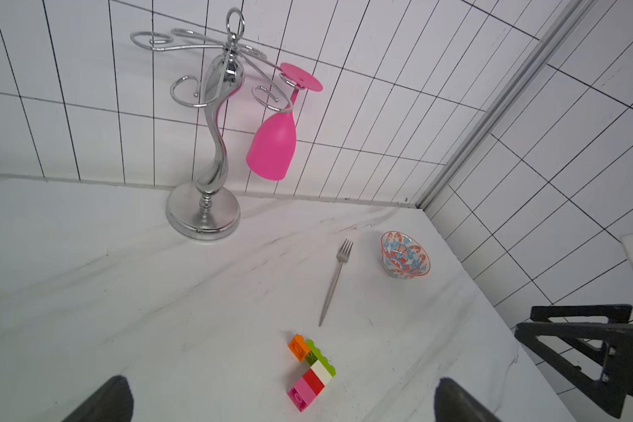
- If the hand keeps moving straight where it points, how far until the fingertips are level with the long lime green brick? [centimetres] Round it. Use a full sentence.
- Along where the gripper points, the separation between its tips and the long lime green brick is 25 centimeters.
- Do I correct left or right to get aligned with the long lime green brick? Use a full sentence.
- Measured against the claw, the long lime green brick lies right.
